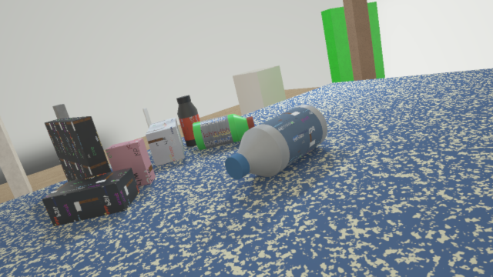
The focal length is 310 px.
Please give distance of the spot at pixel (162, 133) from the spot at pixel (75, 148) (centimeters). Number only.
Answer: 14.8
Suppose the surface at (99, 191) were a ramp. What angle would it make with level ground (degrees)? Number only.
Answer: 90
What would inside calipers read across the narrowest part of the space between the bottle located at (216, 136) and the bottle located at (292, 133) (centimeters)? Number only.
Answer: 11.6
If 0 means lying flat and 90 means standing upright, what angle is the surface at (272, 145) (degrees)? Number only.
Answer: 69
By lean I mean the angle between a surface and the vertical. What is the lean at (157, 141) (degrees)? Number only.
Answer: 0
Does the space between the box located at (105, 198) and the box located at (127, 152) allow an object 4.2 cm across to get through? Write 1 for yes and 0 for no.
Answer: 0
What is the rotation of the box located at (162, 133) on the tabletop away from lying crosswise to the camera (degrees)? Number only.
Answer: 77
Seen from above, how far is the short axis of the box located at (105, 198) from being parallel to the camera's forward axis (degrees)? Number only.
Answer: 1
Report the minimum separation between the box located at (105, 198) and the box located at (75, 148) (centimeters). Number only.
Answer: 0.5
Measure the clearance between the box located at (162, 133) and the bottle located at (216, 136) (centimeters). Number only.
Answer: 2.9
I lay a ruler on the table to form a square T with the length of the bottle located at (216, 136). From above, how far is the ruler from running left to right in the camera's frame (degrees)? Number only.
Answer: 89
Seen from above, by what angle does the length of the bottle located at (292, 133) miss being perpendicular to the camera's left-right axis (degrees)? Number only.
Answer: 46
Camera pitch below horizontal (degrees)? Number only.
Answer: 14
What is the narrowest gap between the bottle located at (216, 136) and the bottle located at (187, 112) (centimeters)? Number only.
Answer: 2.1
